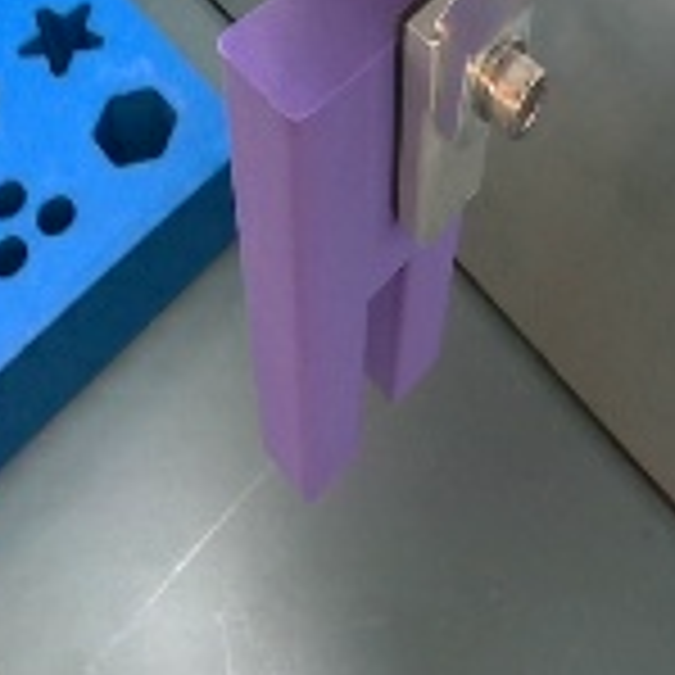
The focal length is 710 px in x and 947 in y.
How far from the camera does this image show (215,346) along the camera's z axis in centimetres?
37.3

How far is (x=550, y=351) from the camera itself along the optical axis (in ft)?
1.190

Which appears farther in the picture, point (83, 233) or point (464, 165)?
point (83, 233)

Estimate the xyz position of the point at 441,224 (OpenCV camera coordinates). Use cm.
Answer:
(2.3, -1.9, 15.2)

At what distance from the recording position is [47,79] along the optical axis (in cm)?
37.6

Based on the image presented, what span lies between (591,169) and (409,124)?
239 millimetres

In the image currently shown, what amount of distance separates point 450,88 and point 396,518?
9.27 inches

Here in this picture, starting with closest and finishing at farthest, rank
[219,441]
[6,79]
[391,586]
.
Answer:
[391,586] < [219,441] < [6,79]

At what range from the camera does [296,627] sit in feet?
1.049

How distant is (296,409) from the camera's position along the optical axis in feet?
0.568

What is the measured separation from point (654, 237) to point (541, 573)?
0.426 feet

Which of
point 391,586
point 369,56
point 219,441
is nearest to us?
point 369,56

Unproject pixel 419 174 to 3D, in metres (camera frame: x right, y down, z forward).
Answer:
(0.016, -0.024, 0.138)

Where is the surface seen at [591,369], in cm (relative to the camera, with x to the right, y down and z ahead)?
(12.7, 1.2, 35.2)

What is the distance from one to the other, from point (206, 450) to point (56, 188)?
0.122 meters

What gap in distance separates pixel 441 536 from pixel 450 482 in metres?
0.021

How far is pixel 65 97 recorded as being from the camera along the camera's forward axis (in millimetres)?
371

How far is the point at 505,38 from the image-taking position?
122 mm

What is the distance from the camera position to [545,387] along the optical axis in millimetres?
367

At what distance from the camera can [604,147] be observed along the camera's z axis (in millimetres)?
337

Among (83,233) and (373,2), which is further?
(83,233)

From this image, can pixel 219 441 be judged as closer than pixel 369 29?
No

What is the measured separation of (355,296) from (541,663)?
8.30 inches
